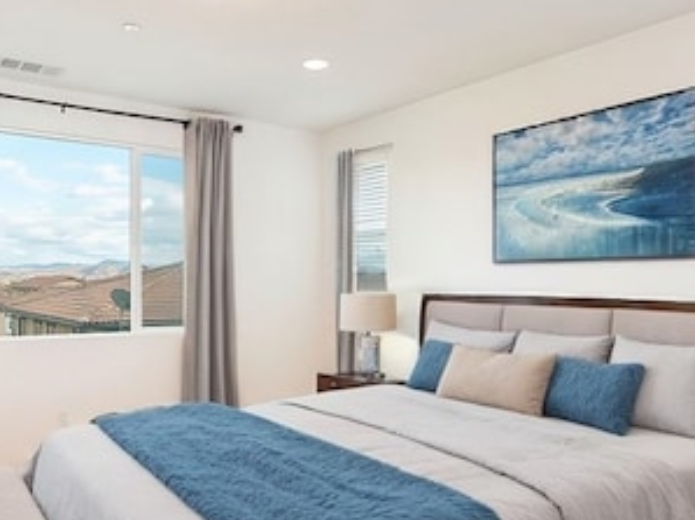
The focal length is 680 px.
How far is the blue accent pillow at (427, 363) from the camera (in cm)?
406.6
